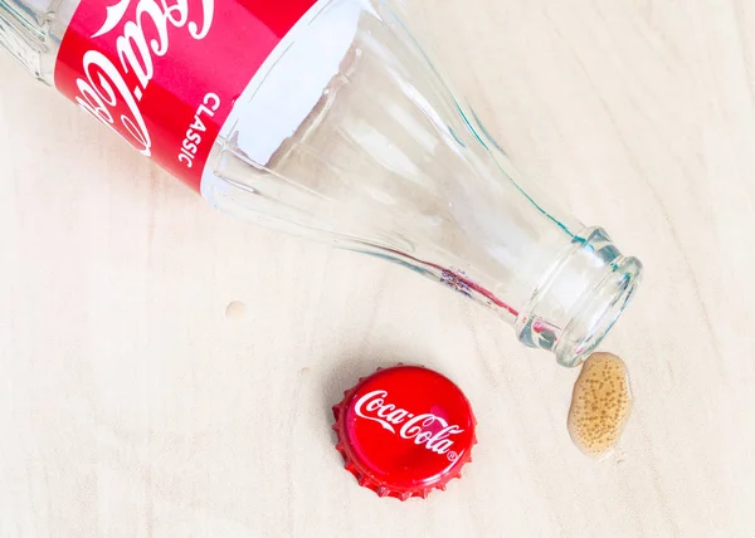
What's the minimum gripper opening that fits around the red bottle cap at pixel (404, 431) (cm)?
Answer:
3.2 cm
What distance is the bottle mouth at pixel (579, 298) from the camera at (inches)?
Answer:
9.9 in
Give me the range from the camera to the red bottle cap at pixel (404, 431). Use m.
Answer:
0.283 m
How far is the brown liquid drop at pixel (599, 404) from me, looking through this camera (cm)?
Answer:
29.1 cm
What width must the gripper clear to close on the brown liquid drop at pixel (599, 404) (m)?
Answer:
0.014 m
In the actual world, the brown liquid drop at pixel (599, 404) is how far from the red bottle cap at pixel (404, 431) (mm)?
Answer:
47 mm
